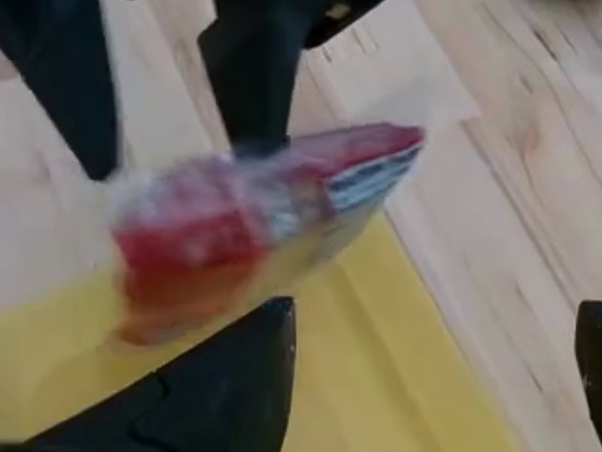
front-most of the spot at pixel <79, 21>, the spot at pixel <497, 81> = The spot at pixel <79, 21>
proximity winner the spot at pixel <527, 107> vs the spot at pixel <338, 359> = The spot at pixel <338, 359>
the spot at pixel <205, 207> distance from lens = 17 centimetres
the spot at pixel <533, 250> z-depth = 36 centimetres
depth at the spot at pixel <134, 180> = 36 centimetres
